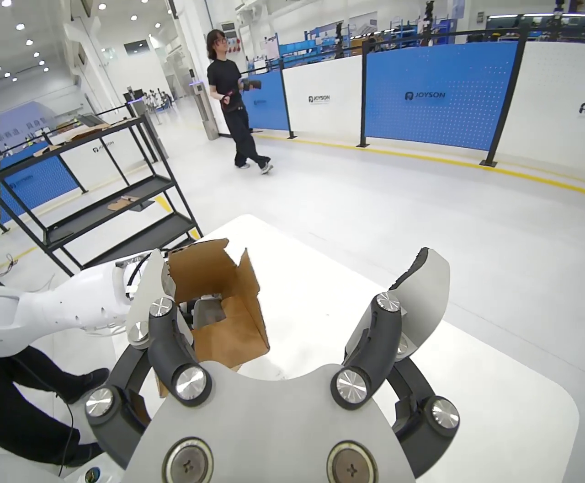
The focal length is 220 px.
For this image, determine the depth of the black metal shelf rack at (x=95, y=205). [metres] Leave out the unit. 1.29
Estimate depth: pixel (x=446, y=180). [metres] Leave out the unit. 1.94
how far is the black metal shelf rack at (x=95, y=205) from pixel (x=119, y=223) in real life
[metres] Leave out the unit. 1.22
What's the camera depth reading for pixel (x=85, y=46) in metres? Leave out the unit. 3.63
